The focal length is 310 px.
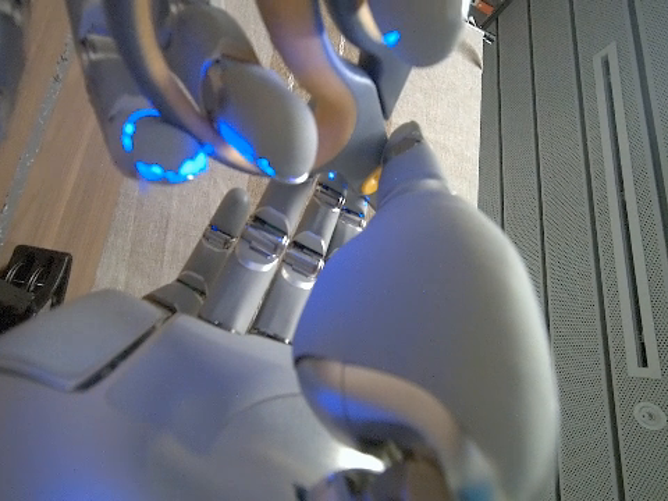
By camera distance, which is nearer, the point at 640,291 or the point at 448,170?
the point at 448,170

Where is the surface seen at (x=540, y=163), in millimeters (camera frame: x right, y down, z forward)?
(957, -373, 1531)

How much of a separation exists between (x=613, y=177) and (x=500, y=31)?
3.918 ft

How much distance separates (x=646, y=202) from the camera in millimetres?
1156

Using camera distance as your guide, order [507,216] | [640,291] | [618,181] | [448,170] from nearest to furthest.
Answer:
1. [448,170]
2. [640,291]
3. [618,181]
4. [507,216]

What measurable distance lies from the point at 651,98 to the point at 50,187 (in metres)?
1.781

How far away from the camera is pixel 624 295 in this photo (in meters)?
1.143

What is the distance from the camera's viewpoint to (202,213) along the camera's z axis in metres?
0.604

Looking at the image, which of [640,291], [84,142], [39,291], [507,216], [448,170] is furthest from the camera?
[507,216]

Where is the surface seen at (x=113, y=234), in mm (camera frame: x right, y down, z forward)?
(-405, -27, 539)

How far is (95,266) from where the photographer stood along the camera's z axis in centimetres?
50.2

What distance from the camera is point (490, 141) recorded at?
1834mm

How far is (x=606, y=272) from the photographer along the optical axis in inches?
47.45

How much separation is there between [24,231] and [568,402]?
1615 mm

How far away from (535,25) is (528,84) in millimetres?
310

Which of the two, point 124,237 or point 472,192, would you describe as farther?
point 472,192

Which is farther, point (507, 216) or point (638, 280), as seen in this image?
point (507, 216)

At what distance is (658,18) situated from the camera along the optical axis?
128.4 cm

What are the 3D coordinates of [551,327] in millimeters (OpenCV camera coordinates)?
(885, 295, 1326)

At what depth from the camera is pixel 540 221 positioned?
57.88 inches

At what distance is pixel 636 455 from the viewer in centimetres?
102.7

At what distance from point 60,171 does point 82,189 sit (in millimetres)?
66

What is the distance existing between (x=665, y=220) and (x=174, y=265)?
4.903 ft
